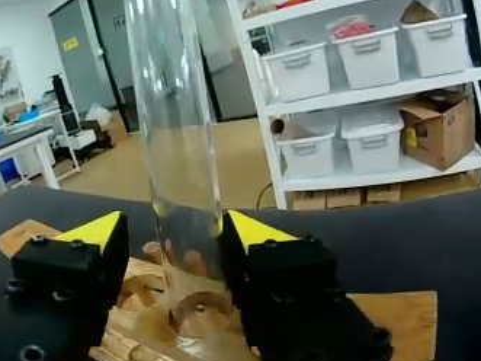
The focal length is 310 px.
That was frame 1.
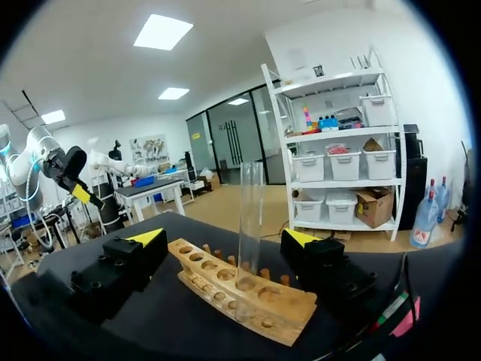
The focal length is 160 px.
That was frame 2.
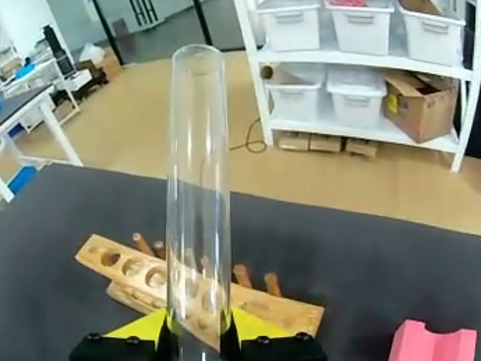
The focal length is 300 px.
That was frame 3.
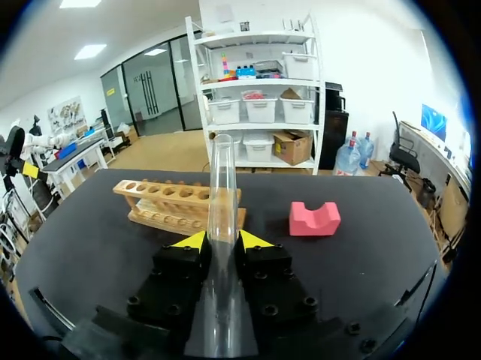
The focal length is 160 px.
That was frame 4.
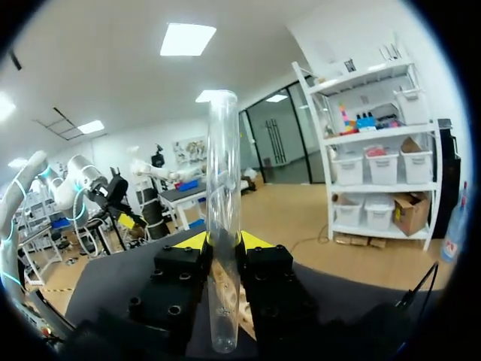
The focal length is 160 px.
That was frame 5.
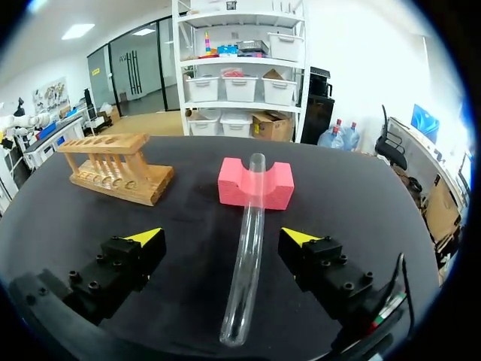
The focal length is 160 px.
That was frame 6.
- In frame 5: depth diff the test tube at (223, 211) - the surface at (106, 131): -3.44 metres.
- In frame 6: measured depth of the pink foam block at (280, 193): 0.16 metres.
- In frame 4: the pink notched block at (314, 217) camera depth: 0.23 metres.
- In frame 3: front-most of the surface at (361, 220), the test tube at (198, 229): The test tube at (198, 229).
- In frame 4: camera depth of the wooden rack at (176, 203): 0.21 metres.
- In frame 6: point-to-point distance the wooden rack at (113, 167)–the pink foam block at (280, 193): 0.25 metres.
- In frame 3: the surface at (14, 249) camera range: 0.41 metres.
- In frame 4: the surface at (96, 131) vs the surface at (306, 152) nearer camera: The surface at (306, 152).
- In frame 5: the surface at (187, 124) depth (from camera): 4.76 metres.
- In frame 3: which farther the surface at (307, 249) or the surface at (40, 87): The surface at (40, 87).
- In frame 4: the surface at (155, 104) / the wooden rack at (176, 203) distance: 3.74 metres.
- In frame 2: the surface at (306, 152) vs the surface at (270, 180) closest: The surface at (306, 152).
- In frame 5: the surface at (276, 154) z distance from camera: 3.74 metres.
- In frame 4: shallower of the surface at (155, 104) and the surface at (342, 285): The surface at (342, 285).
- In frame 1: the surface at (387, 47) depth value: 1.06 metres.
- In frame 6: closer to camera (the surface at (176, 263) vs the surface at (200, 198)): The surface at (176, 263).
